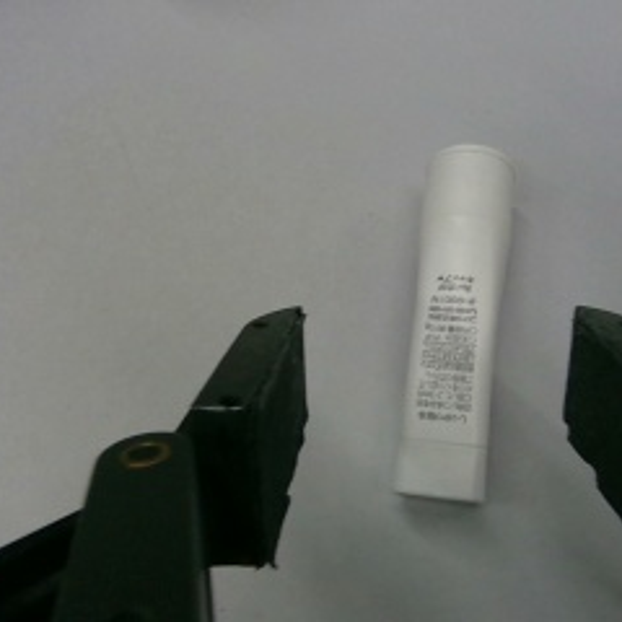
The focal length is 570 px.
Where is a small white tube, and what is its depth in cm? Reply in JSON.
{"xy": [457, 322], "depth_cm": 13.3}
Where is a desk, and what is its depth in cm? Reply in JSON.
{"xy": [97, 167], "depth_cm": 19.5}
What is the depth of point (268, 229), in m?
0.174
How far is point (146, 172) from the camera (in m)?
0.191
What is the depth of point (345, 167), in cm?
17.9
